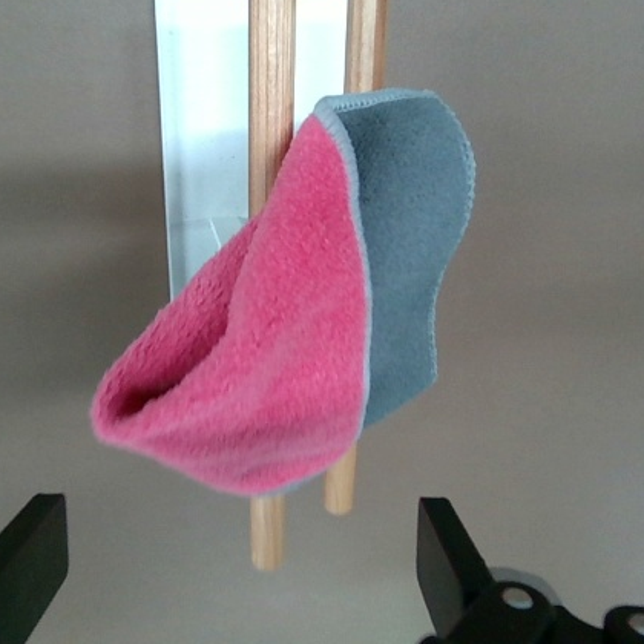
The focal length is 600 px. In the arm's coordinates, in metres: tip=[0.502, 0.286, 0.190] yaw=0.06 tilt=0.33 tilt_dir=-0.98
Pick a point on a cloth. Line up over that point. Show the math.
Cloth: pixel (285, 353)
Going straight down, the gripper lands at: (234, 445)
Gap right in the picture ≈ 0.017 m
Gap up in the picture ≈ 0.031 m
Picture right, in the arm's axes = (cos(yaw), sin(yaw)) = (cos(0.06), sin(0.06)) = (0.998, 0.060)
Picture up, in the arm's axes = (-sin(yaw), cos(yaw)) = (-0.060, 0.998)
Move = gap right · picture right + gap up · picture up = 0.017 · (0.998, 0.060) + 0.031 · (-0.060, 0.998) = (0.015, 0.032) m
New position = tip + move = (0.502, 0.286) + (0.015, 0.032) = (0.517, 0.318) m
Length of the move = √(0.015² + 0.032²) = 0.035 m
Already lined up (within 0.02 m)? 0.035 ≥ 0.02, so no
